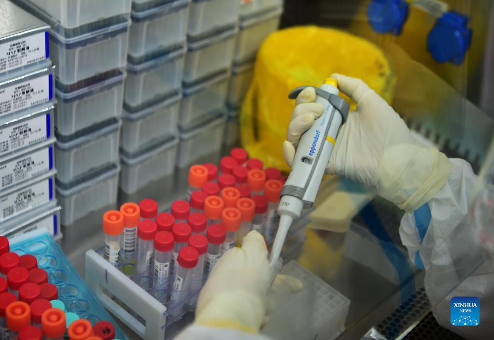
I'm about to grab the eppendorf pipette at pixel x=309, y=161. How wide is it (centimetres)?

roughly 3.4 centimetres

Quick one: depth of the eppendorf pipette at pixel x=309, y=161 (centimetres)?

roughly 100.1 centimetres

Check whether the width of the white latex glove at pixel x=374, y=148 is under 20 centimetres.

yes

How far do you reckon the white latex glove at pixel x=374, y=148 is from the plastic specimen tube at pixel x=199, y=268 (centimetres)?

roughly 24.5 centimetres

